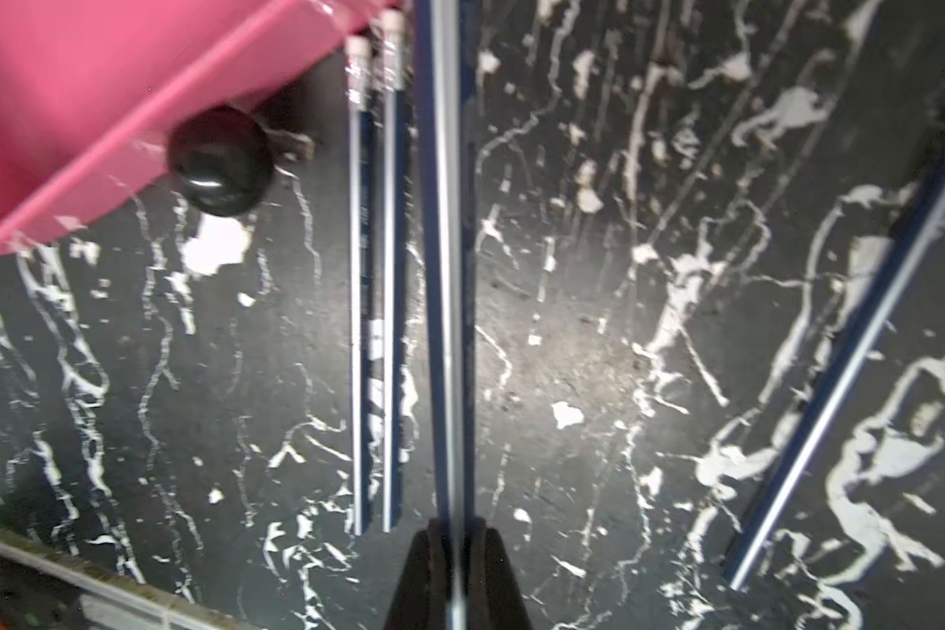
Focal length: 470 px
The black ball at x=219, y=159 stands four centimetres high.
